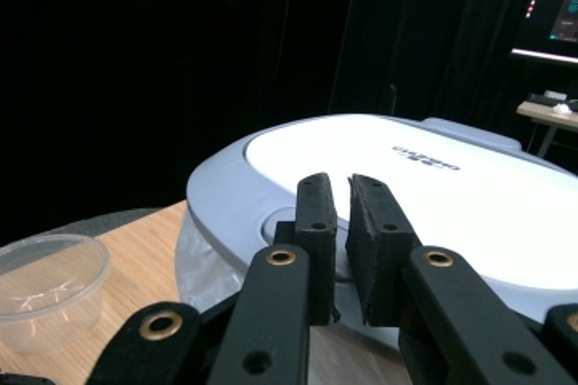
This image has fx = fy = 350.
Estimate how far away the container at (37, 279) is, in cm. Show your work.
Physical size ~ 11.9 cm
Opposite edges: (41, 236), (41, 352)
Size in pixels = 352 - 236 = 116 px
Distance from the camera = focal length * physical size / size in pixels = 350 * 11.9 / 116 = 35.9 cm
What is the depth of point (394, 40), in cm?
134.8
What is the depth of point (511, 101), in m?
1.751
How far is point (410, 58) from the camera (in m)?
1.514
